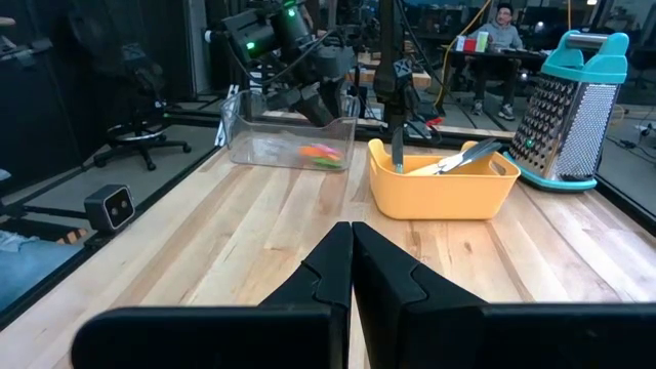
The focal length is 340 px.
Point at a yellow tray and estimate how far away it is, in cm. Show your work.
Position in the image: (463, 194)
Endpoints: (370, 177), (507, 192)
Span in the image = sqrt((507 - 370)^2 + (192 - 177)^2) = 138 px
Physical span: about 18.9 cm
Depth = focal length * physical span / span in the image = 340 * 18.9 / 138 = 46.6 cm
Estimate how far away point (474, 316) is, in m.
0.040
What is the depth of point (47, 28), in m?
2.217
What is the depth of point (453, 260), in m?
0.402
